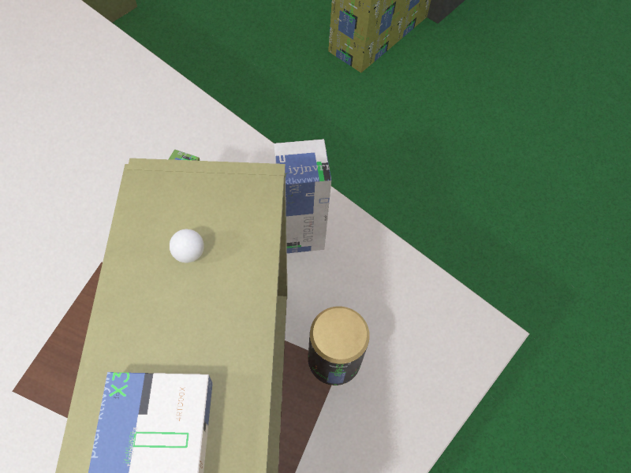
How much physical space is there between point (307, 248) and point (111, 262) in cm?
39.8

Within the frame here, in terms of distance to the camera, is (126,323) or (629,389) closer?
(126,323)

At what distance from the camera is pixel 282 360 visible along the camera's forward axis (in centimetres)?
78.6

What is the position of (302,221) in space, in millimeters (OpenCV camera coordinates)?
(-18, -20, 803)

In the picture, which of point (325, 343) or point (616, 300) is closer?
point (325, 343)

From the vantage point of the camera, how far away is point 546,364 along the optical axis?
1.52m

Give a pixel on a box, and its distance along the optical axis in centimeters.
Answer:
(305, 193), 74.1 centimeters

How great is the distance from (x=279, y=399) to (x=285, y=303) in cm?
13.7

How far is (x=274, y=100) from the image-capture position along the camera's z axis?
1.93 meters

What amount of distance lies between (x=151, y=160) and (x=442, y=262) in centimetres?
121.6

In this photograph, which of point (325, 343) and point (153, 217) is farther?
point (325, 343)

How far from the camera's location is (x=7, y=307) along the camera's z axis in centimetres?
82.4

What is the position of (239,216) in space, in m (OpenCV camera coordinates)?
(-0.072, -0.019, 0.544)

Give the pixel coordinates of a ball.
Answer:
(186, 246)

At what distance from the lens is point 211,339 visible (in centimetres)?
48.4

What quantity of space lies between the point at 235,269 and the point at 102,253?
434mm

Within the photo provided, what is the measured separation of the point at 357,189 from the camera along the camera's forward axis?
5.805 ft

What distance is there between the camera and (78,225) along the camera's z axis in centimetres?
89.3

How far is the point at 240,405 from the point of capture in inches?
18.06

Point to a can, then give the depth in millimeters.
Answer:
(337,344), 699 millimeters
